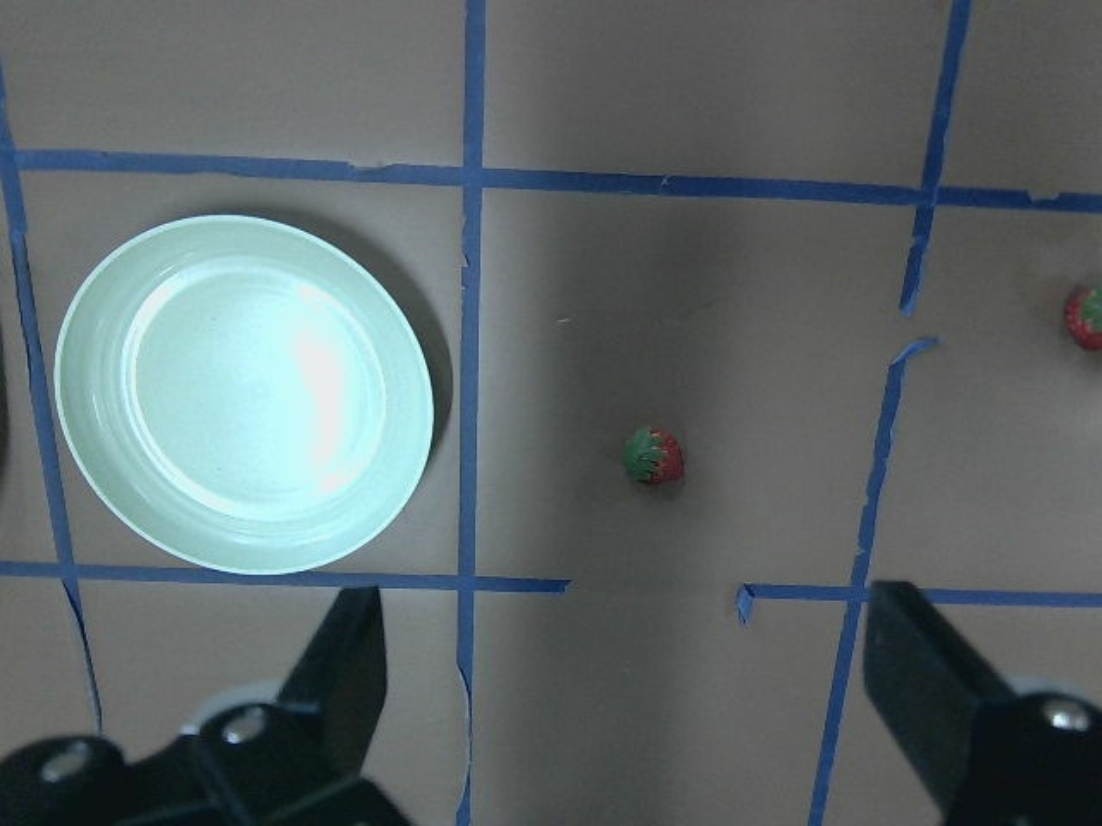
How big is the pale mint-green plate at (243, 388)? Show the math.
Actual size: about 19.7 cm
Opposite edges: (55, 394), (431, 394)
Apparent size = 431 - 55 = 376 px
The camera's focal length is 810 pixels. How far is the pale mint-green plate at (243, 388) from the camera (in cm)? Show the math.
Depth = focal length * actual size / apparent size = 810 * 19.7 / 376 = 42.4 cm
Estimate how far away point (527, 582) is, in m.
0.487
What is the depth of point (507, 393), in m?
0.450
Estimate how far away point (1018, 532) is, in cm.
48.4
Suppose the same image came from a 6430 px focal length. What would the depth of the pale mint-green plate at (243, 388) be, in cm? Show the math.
Depth = focal length * actual size / apparent size = 6430 * 19.7 / 376 = 336.9 cm
